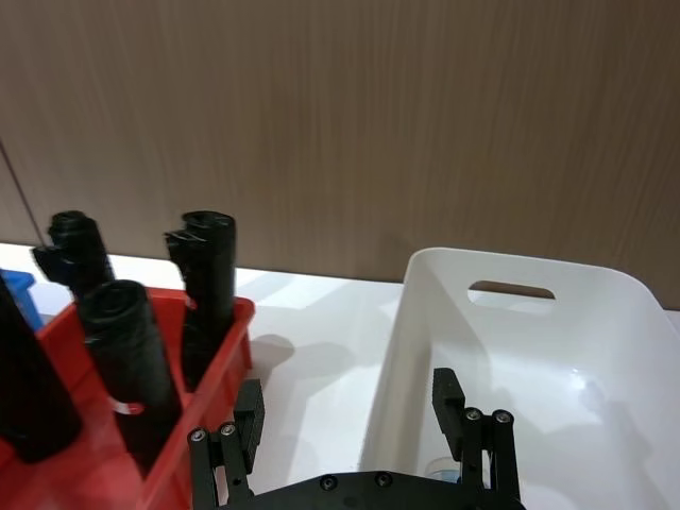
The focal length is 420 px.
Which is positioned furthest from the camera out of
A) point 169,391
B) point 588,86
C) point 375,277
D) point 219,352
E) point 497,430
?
point 375,277

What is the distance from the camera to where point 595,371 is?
0.385 m

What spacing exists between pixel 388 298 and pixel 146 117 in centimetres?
37.1

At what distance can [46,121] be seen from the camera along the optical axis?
534mm

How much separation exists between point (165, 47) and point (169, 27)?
0.072 ft

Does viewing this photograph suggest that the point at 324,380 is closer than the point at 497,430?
No

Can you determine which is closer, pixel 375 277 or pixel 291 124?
pixel 291 124

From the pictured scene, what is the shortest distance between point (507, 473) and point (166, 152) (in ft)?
1.704

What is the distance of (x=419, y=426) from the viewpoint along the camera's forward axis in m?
0.365

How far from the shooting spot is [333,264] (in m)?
0.562

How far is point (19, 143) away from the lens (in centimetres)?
55.8

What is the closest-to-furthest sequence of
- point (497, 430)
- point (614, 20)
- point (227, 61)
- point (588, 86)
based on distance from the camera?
1. point (497, 430)
2. point (614, 20)
3. point (588, 86)
4. point (227, 61)

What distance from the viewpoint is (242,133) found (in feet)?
1.614

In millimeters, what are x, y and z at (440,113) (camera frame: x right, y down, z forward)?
(107, -150, 438)

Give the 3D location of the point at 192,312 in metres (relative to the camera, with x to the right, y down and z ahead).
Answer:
(-0.127, 0.050, 0.363)

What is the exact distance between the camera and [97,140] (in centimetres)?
53.3

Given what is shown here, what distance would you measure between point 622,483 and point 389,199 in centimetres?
34.0

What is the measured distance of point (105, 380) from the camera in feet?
0.846

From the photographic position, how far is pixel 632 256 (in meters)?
0.474

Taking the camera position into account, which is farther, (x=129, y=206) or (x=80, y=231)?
(x=129, y=206)

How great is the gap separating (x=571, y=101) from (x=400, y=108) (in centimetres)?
16.7

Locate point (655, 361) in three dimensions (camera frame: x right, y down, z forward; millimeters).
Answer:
(236, 79, 309)

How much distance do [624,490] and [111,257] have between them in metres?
0.657
